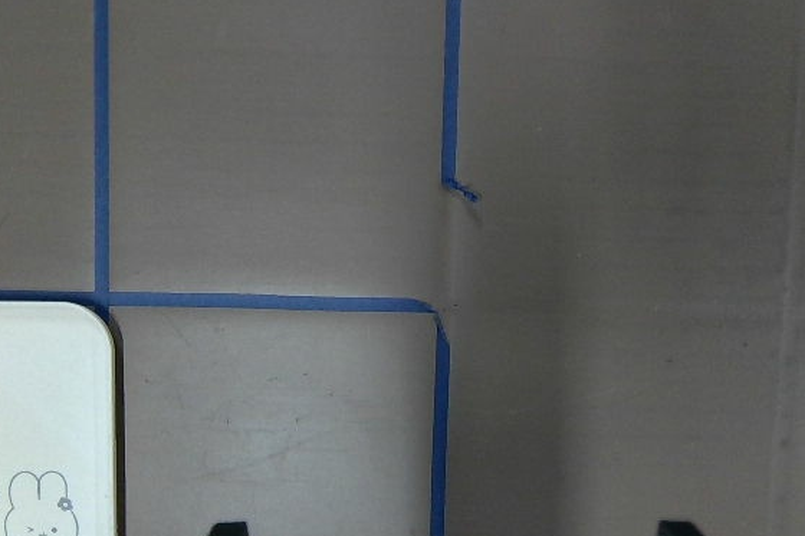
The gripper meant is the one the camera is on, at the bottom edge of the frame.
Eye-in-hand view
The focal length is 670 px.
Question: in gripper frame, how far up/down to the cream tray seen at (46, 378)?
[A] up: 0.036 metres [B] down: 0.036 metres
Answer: B

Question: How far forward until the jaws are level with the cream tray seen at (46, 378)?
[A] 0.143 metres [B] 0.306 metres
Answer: B

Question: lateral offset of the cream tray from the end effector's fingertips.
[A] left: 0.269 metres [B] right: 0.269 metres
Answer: A

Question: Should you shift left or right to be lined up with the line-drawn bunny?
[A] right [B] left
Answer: B

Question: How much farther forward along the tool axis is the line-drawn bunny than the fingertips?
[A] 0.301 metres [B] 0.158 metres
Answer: A

